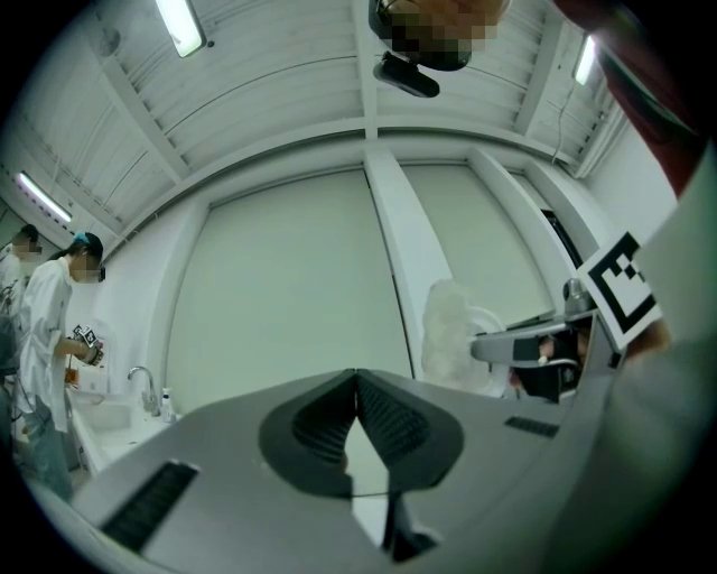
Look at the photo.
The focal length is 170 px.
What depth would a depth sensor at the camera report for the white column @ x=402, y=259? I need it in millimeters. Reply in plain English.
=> 756 millimetres from the camera.
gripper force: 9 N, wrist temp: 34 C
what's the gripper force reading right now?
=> 9 N
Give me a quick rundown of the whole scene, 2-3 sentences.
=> A fisheye view looks past a dark gripper toward tall pale panels set between white columns. On the left, people in white tops stand near a sink with a faucet. On the right there's another grey gripper-like device with a black-and-white square marker beside it.
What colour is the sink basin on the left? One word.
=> White
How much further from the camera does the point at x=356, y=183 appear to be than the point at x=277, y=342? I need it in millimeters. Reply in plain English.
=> Roughly 508 millimetres farther from the camera.
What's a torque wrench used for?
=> Tightening fasteners to a set torque
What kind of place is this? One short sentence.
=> It's an indoor room with white walls, a sink and tube lights on the ceiling.
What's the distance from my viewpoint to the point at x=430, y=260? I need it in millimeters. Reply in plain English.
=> Roughly 746 millimetres.
